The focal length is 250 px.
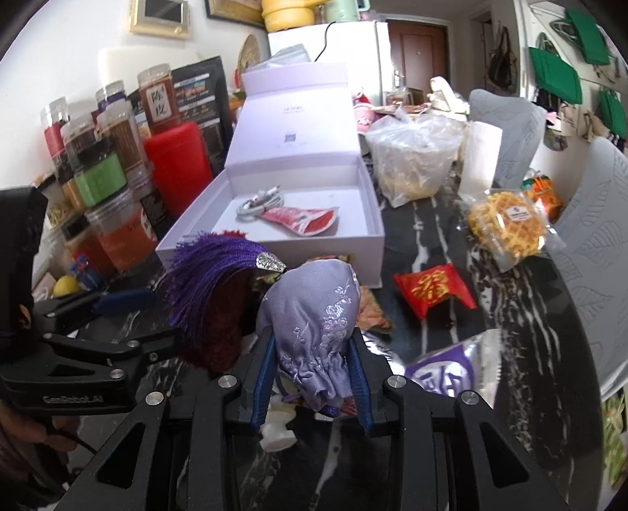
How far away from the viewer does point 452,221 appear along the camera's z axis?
0.30m

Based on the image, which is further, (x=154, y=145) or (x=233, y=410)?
(x=154, y=145)

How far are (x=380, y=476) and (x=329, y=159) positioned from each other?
388 mm

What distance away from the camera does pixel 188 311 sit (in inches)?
5.05

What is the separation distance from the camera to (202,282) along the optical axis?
0.14m

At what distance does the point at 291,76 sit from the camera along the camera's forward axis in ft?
1.40

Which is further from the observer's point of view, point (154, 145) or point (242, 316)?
point (154, 145)

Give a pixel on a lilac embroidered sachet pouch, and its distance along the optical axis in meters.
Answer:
(313,311), 0.105 meters

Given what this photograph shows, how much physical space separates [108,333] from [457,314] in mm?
371

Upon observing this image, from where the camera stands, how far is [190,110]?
37.5 cm

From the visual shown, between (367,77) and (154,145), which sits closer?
(154,145)

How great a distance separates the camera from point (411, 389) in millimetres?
70

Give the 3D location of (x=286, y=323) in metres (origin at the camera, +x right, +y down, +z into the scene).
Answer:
(-0.012, 0.030, 0.105)

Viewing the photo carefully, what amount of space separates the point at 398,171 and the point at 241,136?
0.28 m

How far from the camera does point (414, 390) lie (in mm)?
69

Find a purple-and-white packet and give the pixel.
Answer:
(443, 376)

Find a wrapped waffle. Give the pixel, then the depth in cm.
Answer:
(507, 226), 20.7 cm

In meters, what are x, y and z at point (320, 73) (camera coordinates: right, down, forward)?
(0.015, -0.382, 0.420)

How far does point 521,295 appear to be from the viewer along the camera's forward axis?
0.19 metres

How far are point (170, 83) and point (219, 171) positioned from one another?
0.21 meters
